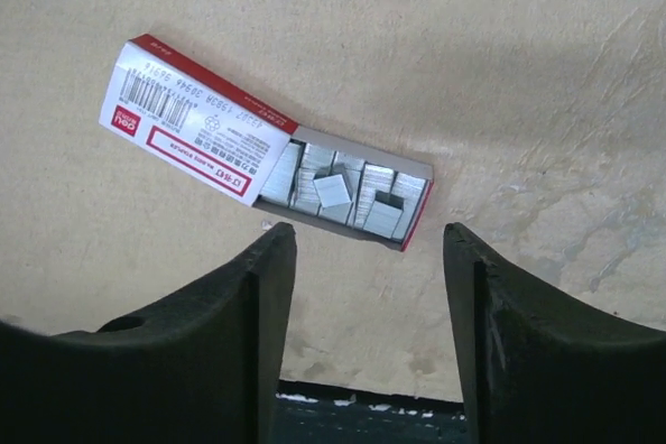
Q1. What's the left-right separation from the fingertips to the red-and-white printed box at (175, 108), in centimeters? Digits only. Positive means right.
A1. -7.3

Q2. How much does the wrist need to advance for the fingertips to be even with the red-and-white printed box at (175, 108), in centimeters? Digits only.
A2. 5.4

